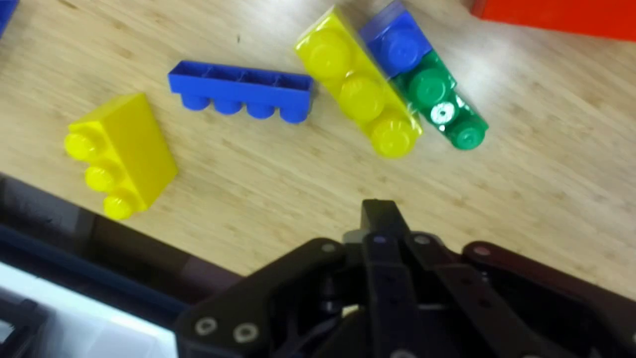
**What's the camera depth reading for the long blue brick @ <244, 89>?**
33.5 cm

**What's the camera depth reading for the upright blue brick @ <397, 42>?**
22.1 cm

**the long blue brick @ <244, 89> how wide**
4.3 cm

**Length of the long blue brick @ <244, 89>?**
13.1 cm

